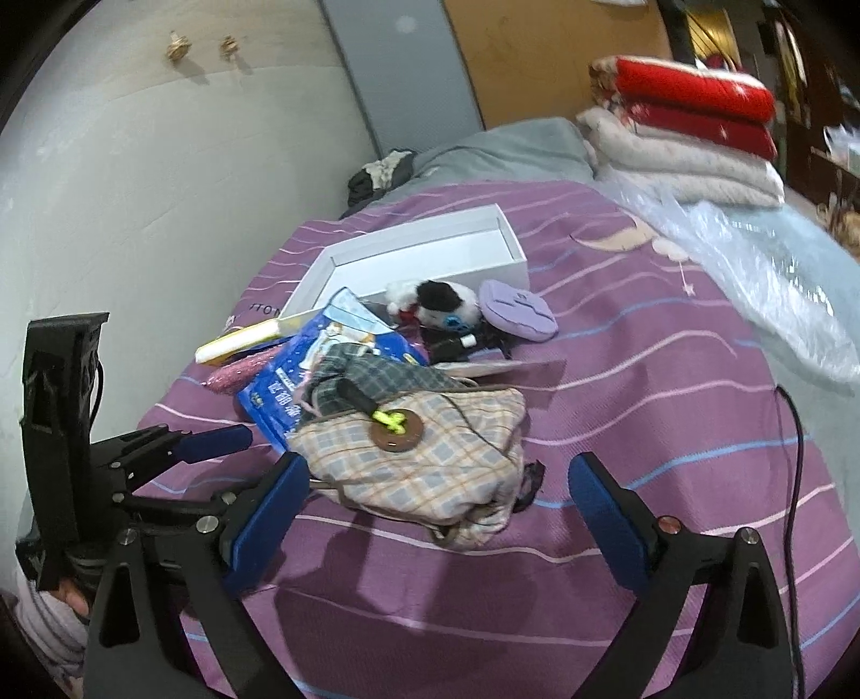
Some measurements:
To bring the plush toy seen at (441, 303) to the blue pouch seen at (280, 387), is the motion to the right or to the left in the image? Left.
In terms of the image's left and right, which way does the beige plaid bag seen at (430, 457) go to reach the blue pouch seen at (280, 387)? Left.
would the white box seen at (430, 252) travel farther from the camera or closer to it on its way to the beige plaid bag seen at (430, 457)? Closer.
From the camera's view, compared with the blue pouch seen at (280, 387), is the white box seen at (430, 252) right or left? Right.
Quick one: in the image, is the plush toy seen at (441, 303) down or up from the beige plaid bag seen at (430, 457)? Up.
